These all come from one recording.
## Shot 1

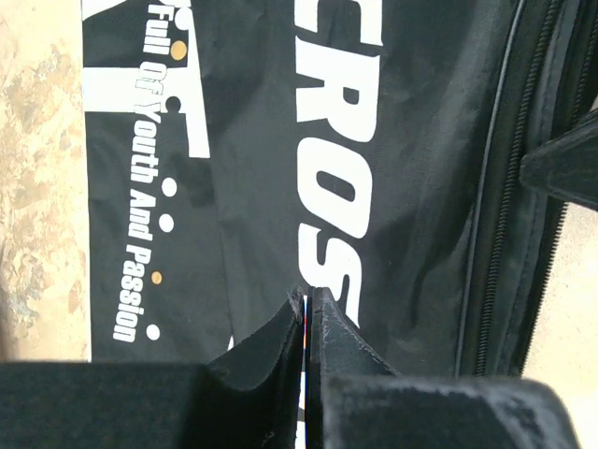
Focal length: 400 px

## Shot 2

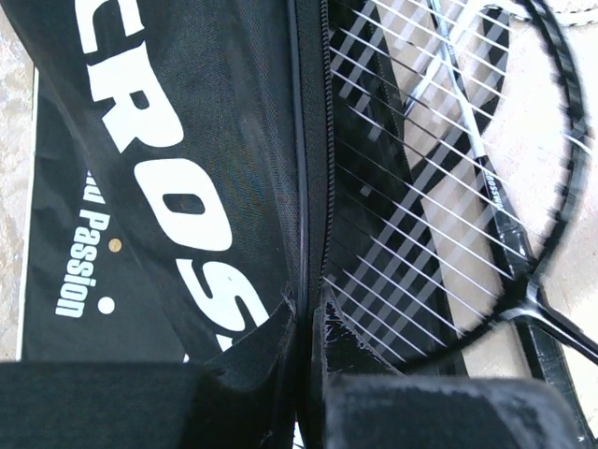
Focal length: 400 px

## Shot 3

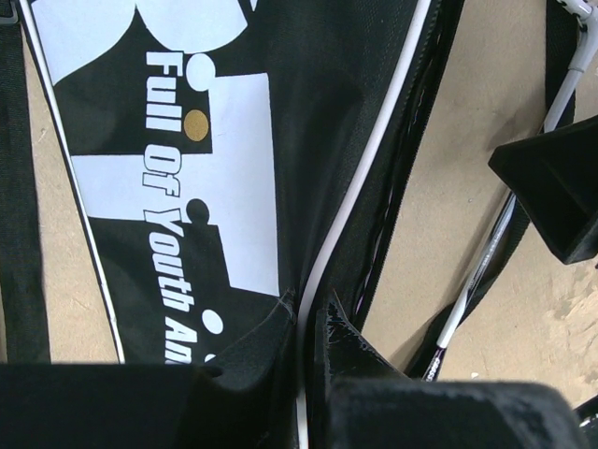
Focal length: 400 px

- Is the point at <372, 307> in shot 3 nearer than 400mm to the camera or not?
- Yes
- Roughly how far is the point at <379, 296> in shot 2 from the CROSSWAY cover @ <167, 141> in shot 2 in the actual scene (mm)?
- 155mm
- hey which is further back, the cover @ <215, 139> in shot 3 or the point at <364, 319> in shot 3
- The point at <364, 319> in shot 3
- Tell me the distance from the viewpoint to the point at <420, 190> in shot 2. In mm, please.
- 261mm
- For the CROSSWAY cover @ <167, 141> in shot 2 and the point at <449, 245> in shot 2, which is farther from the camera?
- The point at <449, 245> in shot 2
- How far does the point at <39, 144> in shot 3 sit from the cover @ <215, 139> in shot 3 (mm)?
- 85mm
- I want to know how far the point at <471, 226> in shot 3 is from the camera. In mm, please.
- 244mm
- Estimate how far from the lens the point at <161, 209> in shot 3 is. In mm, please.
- 216mm
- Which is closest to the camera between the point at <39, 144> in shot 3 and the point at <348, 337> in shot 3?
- The point at <348, 337> in shot 3
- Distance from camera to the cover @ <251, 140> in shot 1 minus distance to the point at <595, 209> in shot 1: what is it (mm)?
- 115mm
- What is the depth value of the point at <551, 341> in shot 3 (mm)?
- 284mm
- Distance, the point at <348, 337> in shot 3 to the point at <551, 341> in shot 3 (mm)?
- 267mm
